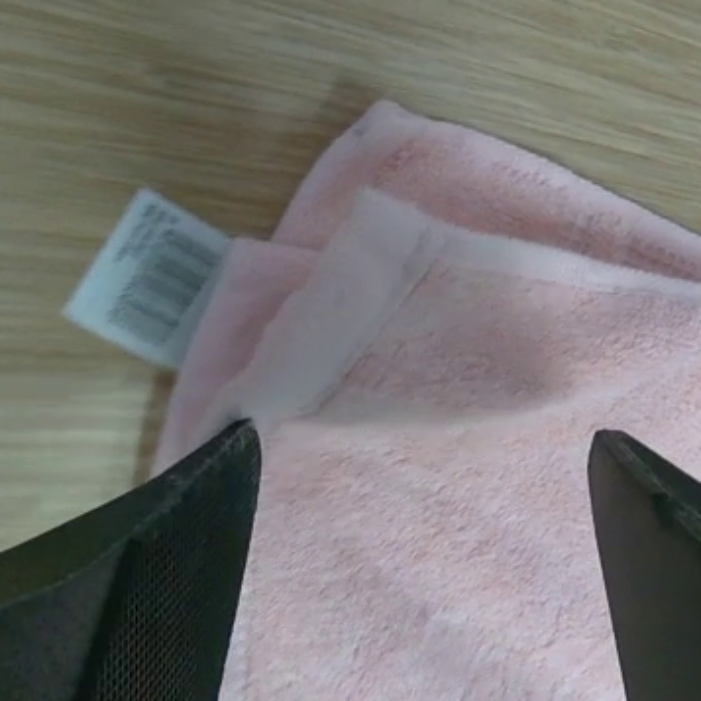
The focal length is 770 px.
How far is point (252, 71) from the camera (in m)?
0.142
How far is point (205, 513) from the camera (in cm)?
11.2
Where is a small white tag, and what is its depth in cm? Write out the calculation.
Location: (142, 297)
Edge pixels: (118, 345), (184, 213)
Size in the image = sqrt((184 - 118)^2 + (345 - 213)^2) = 148 px
Physical size: about 3.0 cm
Distance = focal length * physical size / size in the image = 770 * 3.0 / 148 = 15.6 cm
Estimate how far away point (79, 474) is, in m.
0.162
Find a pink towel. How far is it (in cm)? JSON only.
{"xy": [427, 366], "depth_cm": 17.6}
